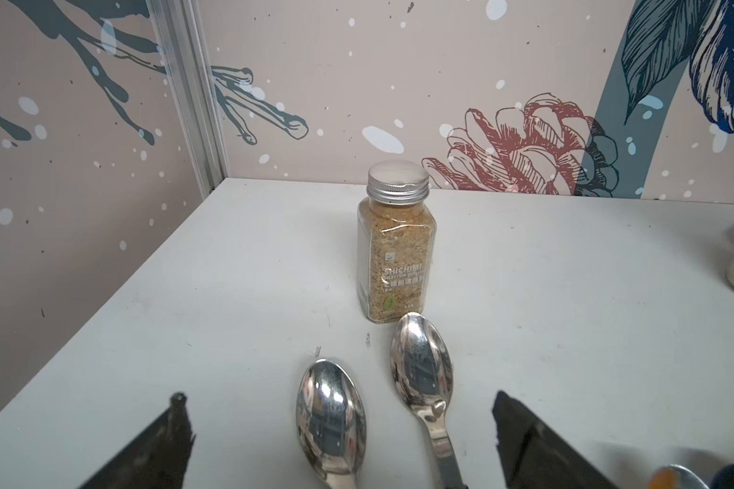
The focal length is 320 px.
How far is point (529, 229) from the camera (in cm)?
36.2
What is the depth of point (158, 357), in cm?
23.7
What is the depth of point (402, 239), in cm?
21.8
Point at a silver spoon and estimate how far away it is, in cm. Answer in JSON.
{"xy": [330, 406], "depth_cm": 18.1}
